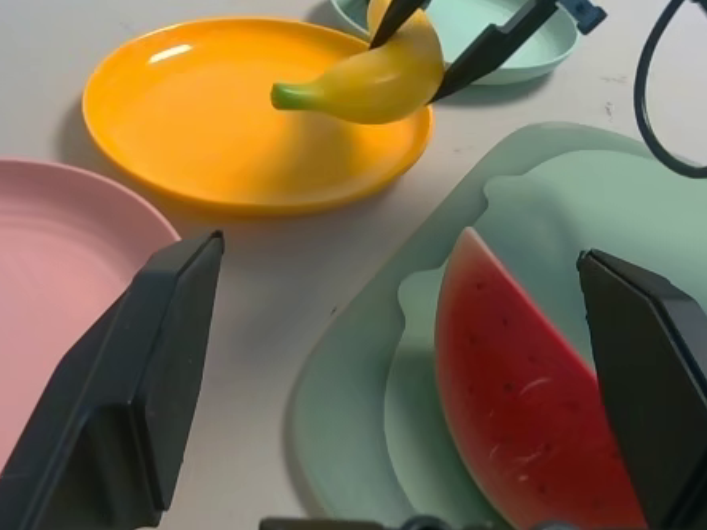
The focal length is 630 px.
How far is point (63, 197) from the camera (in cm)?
27.1
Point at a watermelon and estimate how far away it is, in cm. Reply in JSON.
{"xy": [521, 401], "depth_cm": 18.9}
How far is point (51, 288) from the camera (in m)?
0.253
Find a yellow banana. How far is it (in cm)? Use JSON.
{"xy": [383, 83], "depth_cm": 30.3}
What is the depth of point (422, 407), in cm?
23.0
